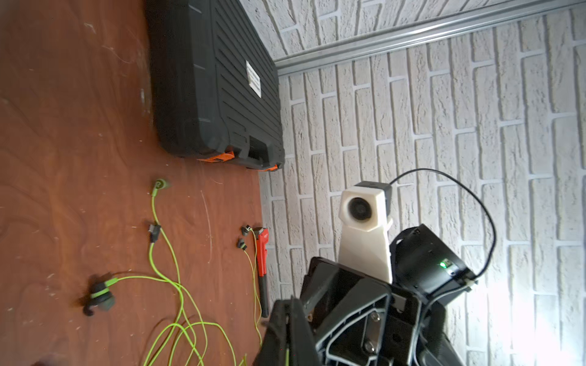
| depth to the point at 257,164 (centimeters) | 46.0 |
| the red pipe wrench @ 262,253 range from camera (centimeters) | 54.9 |
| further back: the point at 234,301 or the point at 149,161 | point at 234,301 |
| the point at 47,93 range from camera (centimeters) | 16.9 |
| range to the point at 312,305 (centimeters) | 15.6 |
